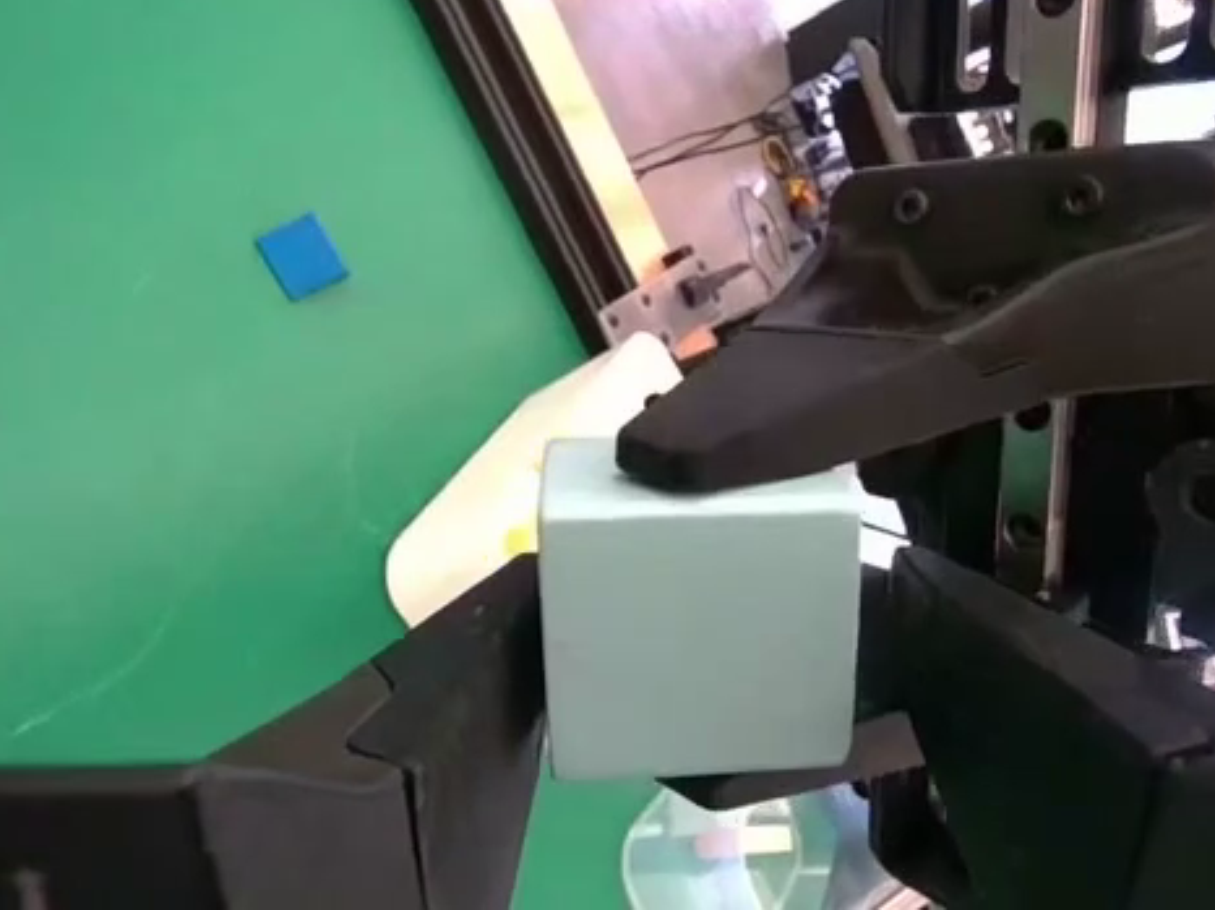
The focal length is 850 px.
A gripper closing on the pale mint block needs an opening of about 3.2 cm.
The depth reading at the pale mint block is 8.5 cm.
